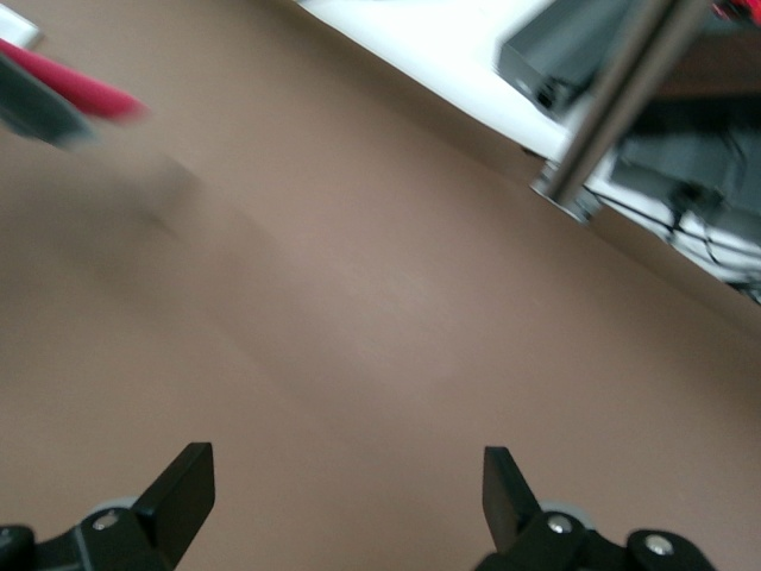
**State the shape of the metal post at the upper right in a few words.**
Long, straight and narrow.

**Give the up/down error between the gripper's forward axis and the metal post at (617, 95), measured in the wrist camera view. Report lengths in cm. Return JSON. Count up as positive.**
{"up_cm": 20.0}

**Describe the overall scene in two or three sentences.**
A wrist or gripper camera looks over a plain tan-brown surface, with two black gripper fingers at the bottom of the view. Blurry pinkish-red and dark grey-green objects poke in at the upper left. At the upper right, beyond the surface's edge, there is a metal post, with grey box-like equipment and dark cables on a white background.

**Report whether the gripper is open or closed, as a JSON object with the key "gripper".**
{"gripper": "open"}

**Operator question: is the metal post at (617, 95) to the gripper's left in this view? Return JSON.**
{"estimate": false}

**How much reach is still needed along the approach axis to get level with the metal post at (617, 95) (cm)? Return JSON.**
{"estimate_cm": 26.1}

